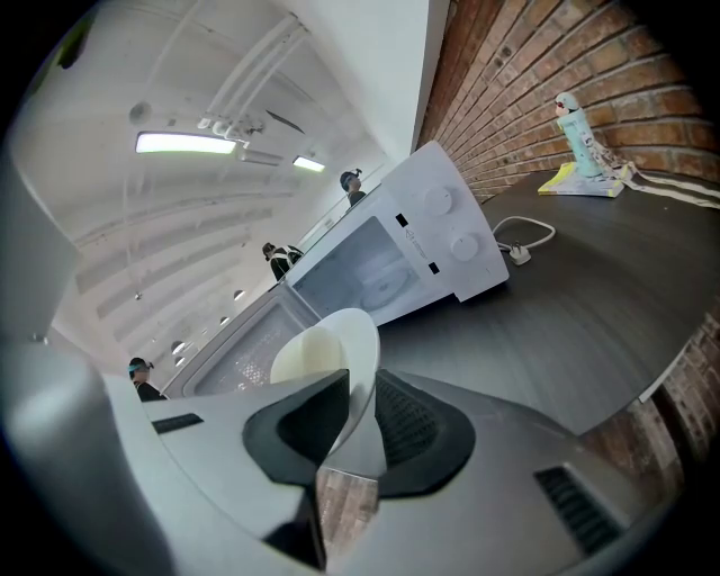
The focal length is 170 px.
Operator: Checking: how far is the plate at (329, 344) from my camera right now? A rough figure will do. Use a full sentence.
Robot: From the lens, the plate at (329, 344) is about 14 cm away.
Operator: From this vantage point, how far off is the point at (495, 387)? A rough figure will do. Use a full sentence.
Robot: The camera is separated from the point at (495, 387) by 15 cm.
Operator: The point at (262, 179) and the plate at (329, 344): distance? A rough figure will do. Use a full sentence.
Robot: The estimated distance from the plate at (329, 344) to the point at (262, 179) is 449 cm.
